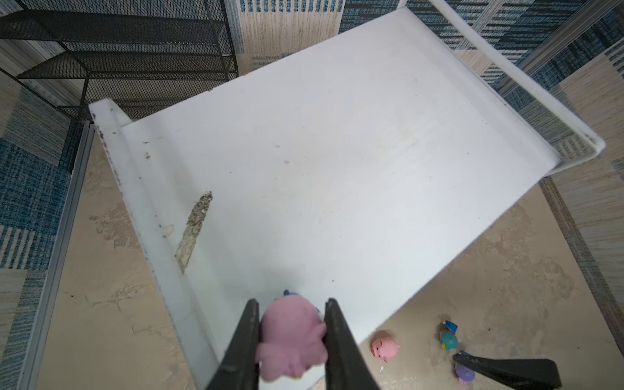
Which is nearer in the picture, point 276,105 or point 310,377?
point 310,377

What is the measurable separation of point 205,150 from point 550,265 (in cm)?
75.1

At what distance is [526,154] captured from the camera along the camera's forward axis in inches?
7.06

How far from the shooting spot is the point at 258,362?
6.9 cm

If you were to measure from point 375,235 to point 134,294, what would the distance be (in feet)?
1.585

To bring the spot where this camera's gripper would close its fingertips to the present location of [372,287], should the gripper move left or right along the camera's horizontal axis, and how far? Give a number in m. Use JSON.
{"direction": "right", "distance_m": 0.046}

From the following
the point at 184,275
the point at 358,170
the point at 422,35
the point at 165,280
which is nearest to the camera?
the point at 165,280

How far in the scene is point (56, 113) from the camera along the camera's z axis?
1.658ft

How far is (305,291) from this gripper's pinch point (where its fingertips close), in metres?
0.039

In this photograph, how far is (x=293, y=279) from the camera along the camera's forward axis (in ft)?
0.438

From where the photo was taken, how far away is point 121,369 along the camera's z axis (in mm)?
378

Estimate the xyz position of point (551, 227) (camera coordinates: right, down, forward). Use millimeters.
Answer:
(611, 91, 530)

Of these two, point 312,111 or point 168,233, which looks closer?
point 168,233

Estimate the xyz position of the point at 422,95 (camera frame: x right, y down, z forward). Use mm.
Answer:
(108, -76, 191)

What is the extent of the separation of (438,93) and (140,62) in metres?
0.581

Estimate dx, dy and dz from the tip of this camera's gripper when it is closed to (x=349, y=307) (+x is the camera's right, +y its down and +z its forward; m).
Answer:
(0.031, 0.016, 0.037)

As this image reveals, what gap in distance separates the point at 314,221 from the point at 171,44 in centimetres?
50.8

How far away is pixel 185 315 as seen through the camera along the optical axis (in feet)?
0.334

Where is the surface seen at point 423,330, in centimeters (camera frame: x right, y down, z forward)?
(24.7, 26.5, 43.3)

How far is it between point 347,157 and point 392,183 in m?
0.037

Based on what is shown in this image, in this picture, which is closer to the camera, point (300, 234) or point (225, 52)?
point (300, 234)

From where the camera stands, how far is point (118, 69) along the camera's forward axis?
483 mm

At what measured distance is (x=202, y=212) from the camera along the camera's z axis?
14.3 cm

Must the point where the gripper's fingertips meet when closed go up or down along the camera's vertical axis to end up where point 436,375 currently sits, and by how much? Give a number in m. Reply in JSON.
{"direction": "down", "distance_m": 0.278}

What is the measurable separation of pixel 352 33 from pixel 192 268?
231 mm

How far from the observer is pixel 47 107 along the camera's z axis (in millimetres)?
486

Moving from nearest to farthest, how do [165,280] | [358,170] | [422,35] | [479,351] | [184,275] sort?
1. [165,280]
2. [184,275]
3. [358,170]
4. [422,35]
5. [479,351]
